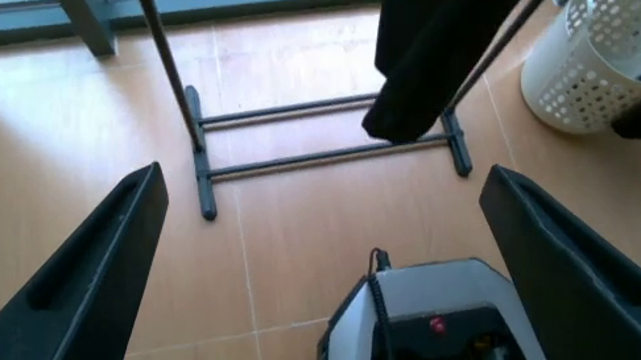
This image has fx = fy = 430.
- additional distance the spot at pixel (607,4) beyond the spot at pixel (435,282): 424mm
- nearer of the spot at pixel (454,269) and the spot at pixel (336,273): the spot at pixel (454,269)
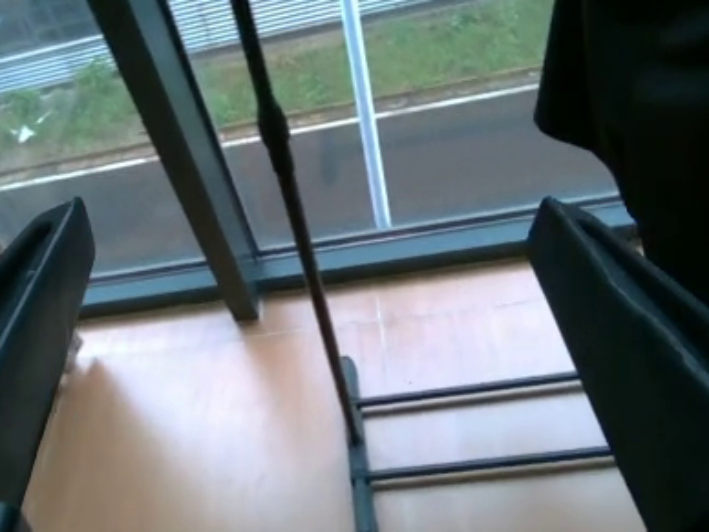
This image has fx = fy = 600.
- nearer of the spot at pixel (126,300) and the spot at pixel (525,437): the spot at pixel (525,437)
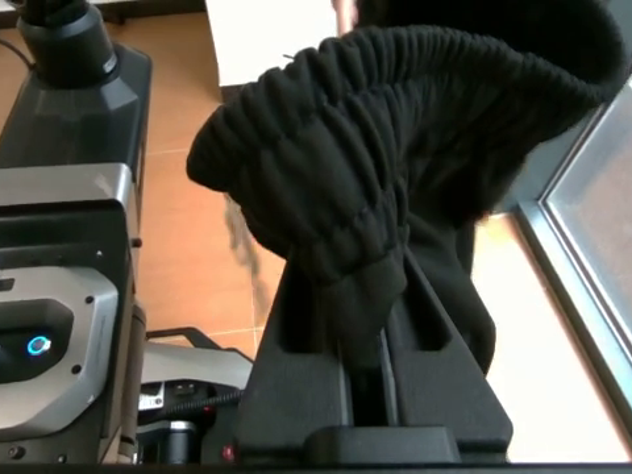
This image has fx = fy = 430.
- nearer of the spot at pixel (144,277) and the spot at pixel (29,317): the spot at pixel (29,317)
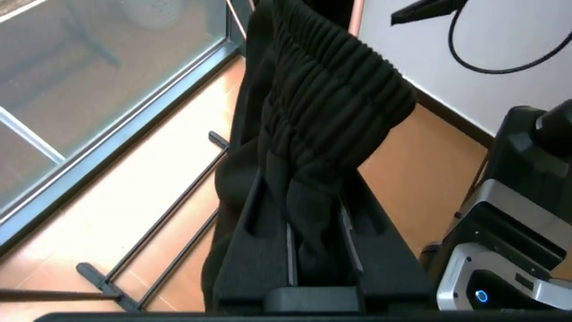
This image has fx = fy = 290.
- nearer of the spot at pixel (533,250) and the spot at pixel (111,222): the spot at pixel (533,250)
